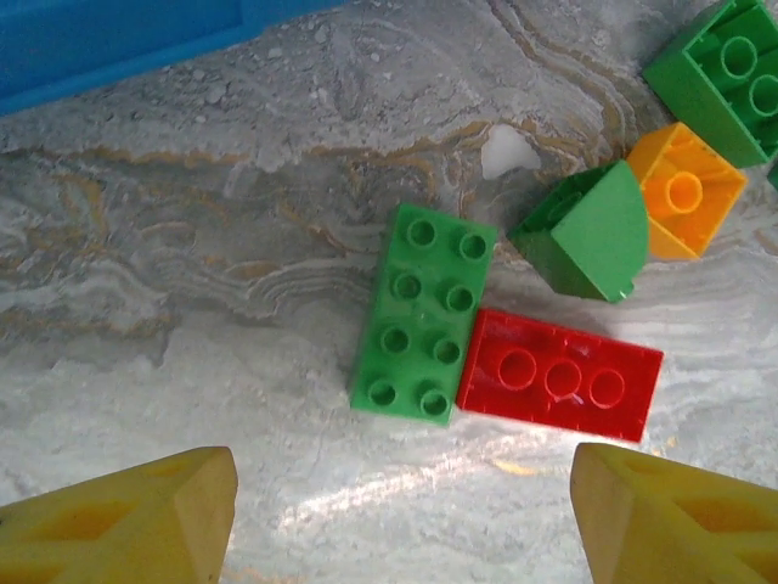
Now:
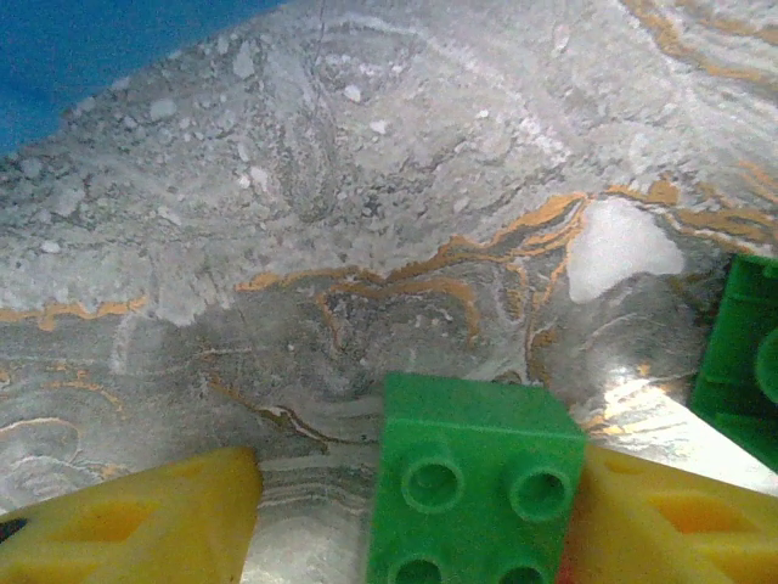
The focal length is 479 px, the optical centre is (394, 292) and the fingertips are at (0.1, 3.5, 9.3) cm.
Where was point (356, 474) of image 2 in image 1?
[361, 273]
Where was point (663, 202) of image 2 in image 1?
[529, 130]
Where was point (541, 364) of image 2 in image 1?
[467, 213]
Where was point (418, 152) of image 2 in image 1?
[406, 91]
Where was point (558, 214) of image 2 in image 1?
[477, 130]
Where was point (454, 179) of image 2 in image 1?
[423, 106]
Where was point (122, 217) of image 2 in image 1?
[244, 106]
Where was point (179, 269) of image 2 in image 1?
[272, 139]
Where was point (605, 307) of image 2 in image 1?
[501, 183]
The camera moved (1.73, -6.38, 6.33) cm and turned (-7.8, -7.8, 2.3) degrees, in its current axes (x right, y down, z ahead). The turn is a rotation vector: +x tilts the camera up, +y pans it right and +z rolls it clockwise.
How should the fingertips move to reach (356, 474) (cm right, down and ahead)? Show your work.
Match in image 1: (361, 273)
Lens distortion: small
Without the rotation = (361, 273) rotated by (7.8, 7.8, -2.3) degrees = (424, 207)
Disparity in y = 207 - 474 = -267 px
Pixels from centre = 207 - 292 = -85 px
Depth = (focal length * move down - pixels from centre * move ahead) / disparity = (479 * (-6.38) - (-85) * 6.33) / (-267) = (-3056.02 - (-538.05)) / (-267) = -2517.97 / (-267) = 9.4 cm
Right of the camera = (x - centre x) * depth / focal length = (356 - 394) * 9.4 / 479 = -0.7 cm
Down from the camera = (y - centre y) * depth / focal length = (474 - 292) * 9.4 / 479 = 3.6 cm
From the fingertips = (right, down, depth) - fingertips = (-0.7, 3.6, 9.4) - (0.1, 3.5, 9.3) = (-0.8, 0.1, 0.1) cm
Is that point where the fingertips would close? yes
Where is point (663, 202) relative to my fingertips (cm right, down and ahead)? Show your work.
Match in image 1: (529, 130)
Lens distortion: small
Without the rotation = (529, 130) rotated by (7.8, 7.8, -2.3) degrees = (605, 35)
Disparity in y = 35 - 202 = -167 px
Pixels from centre = 35 - 292 = -257 px
Depth = (focal length * move down - pixels from centre * move ahead) / disparity = (479 * (-6.38) - (-257) * 6.33) / (-167) = (-3056.02 - (-1626.81)) / (-167) = -1429.21 / (-167) = 8.6 cm
Right of the camera = (x - centre x) * depth / focal length = (663 - 394) * 8.6 / 479 = 4.8 cm
Down from the camera = (y - centre y) * depth / focal length = (202 - 292) * 8.6 / 479 = -1.6 cm
From the fingertips = (right, down, depth) - fingertips = (4.8, -1.6, 8.6) - (0.1, 3.5, 9.3) = (4.7, -5.1, -0.7) cm
Is that point where the fingertips would close? no
